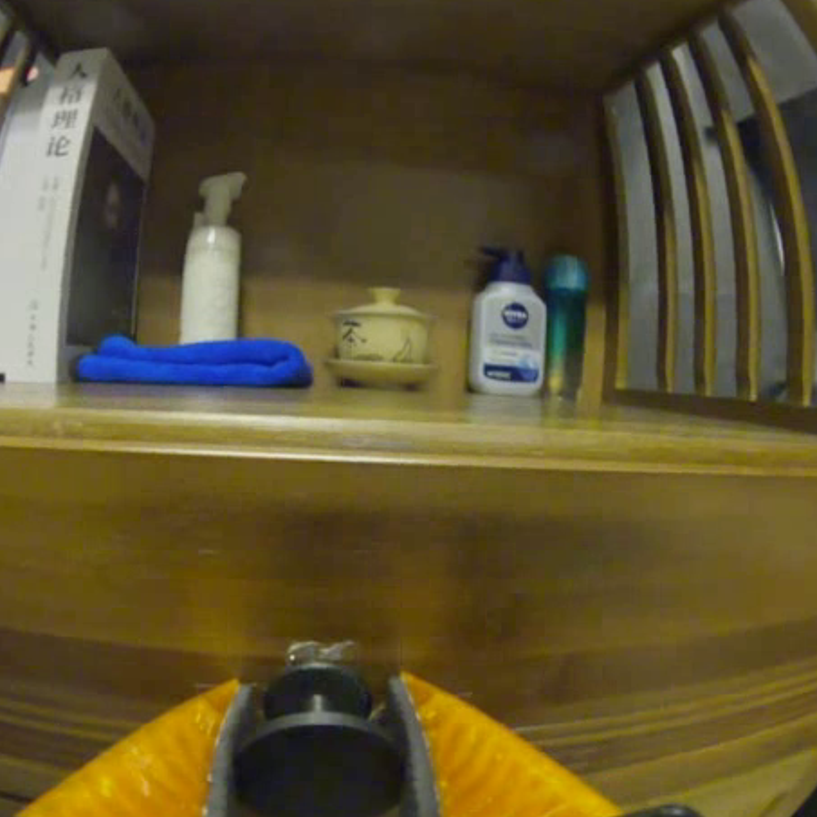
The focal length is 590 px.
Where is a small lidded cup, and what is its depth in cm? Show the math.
Position in the image: (381, 336)
Edge pixels: (333, 335), (429, 339)
Size in the image = √((429 − 333)² + (339 − 335)²) = 96 px
Actual size ≈ 7.1 cm
Depth = focal length × actual size / size in the image = 590 × 7.1 / 96 = 43.6 cm
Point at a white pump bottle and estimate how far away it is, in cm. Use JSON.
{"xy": [211, 266], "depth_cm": 42.6}
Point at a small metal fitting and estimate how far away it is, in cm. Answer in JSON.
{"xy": [321, 651], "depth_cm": 14.4}
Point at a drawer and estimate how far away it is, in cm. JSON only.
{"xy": [314, 578], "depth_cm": 14.1}
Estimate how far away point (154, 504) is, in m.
0.136
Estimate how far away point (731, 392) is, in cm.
34.1
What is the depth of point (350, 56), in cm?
42.4
